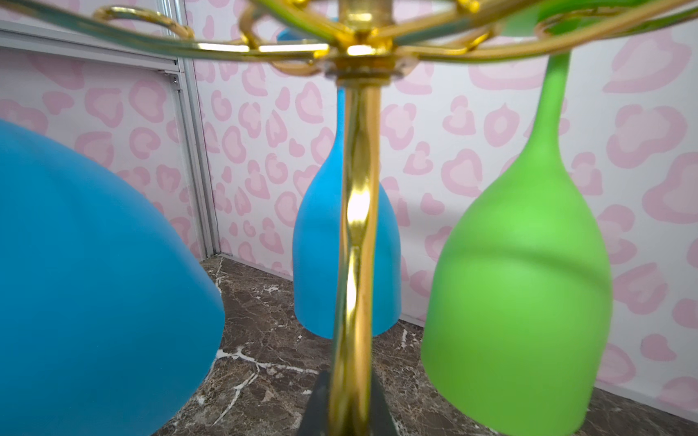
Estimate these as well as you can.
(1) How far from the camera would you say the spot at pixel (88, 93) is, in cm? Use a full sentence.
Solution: Measured from the camera, the spot at pixel (88, 93) is 46.2cm away.
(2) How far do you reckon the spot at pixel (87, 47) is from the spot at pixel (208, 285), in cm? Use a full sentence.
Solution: The distance separating the spot at pixel (87, 47) and the spot at pixel (208, 285) is roughly 53.0cm.
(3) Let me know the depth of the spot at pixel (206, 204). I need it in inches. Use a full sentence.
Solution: The range from the camera to the spot at pixel (206, 204) is 25.8in.
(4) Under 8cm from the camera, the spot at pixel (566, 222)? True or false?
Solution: False
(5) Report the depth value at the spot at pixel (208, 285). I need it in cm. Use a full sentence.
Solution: From where the picture was taken, the spot at pixel (208, 285) is about 12.8cm away.
